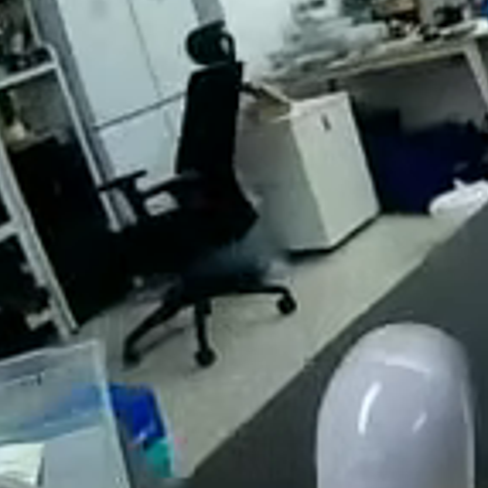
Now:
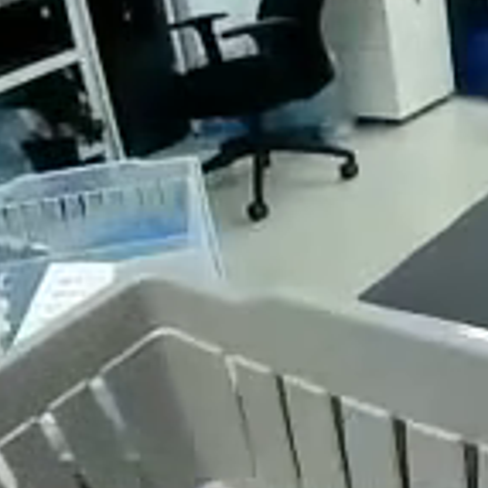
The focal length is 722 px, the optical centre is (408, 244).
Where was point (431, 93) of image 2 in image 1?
[356, 217]
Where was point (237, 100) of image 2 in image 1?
[167, 255]
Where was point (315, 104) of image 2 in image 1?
[245, 246]
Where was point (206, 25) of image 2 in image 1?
[130, 184]
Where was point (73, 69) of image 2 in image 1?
[11, 242]
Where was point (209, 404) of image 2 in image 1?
out of view
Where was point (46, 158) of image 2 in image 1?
out of view
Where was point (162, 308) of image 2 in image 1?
out of view
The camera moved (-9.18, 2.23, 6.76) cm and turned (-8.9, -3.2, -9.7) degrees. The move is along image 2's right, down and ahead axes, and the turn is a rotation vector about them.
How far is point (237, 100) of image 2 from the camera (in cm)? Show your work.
In image 1: (167, 255)
Lens distortion: too large to triangulate
Depth ≈ 246.2 cm
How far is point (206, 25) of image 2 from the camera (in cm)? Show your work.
In image 1: (130, 184)
Lens distortion: too large to triangulate
Depth ≈ 249.8 cm
